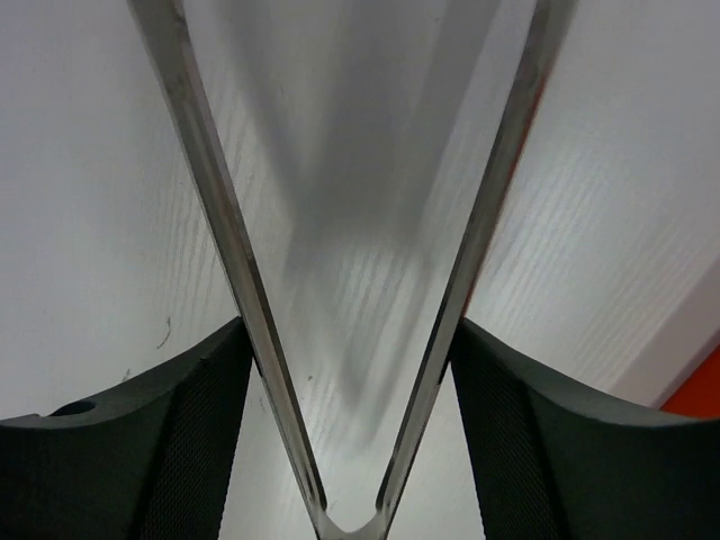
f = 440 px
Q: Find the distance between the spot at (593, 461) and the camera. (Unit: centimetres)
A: It's about 6.1 cm away.
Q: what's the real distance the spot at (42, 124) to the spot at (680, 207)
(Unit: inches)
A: Best guess: 8.4 in.
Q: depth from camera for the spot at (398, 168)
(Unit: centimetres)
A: The depth is 14.5 cm.
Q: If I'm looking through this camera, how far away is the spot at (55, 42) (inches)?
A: That's 5.1 in.
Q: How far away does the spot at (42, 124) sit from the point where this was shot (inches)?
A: 5.6 in, roughly.
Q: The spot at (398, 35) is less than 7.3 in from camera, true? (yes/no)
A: Yes.
